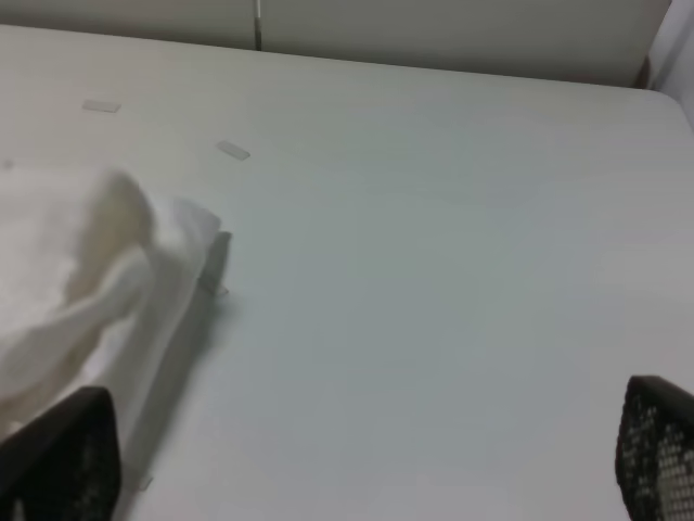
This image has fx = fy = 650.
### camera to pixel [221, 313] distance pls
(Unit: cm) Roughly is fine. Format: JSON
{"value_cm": 43}

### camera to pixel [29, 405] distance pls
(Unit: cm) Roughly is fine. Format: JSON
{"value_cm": 34}

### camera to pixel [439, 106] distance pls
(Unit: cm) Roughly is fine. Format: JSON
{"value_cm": 62}

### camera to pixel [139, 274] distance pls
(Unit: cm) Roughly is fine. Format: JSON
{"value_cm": 38}

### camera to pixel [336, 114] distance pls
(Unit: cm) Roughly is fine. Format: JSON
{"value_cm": 60}

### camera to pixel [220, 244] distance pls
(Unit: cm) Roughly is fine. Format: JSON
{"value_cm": 48}

